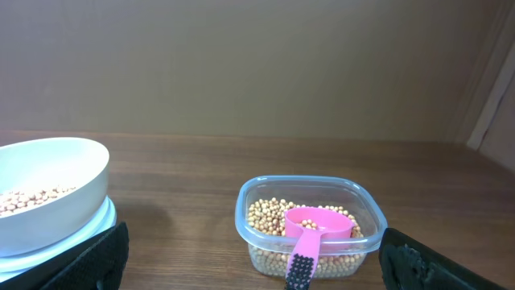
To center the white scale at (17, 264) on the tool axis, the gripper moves 23.3 centimeters left and 14.1 centimeters down.
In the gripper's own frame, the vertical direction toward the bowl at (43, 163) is down.
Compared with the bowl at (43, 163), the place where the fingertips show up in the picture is lower.
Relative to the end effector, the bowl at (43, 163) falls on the left.
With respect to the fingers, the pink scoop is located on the right.
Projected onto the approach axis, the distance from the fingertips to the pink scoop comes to 18.6 centimeters.
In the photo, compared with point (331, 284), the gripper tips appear higher.
